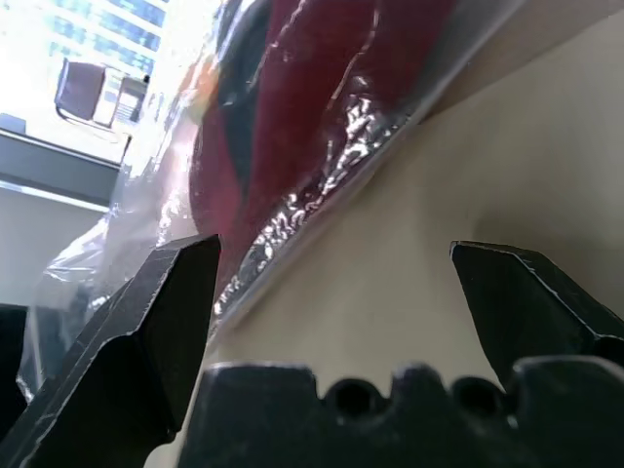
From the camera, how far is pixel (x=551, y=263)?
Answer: About 3 inches.
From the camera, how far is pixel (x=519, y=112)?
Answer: About 4 inches.
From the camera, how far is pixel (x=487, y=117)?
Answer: About 4 inches.
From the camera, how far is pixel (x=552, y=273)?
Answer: About 3 inches.
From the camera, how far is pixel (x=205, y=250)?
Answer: About 4 inches.
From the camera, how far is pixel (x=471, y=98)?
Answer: About 4 inches.
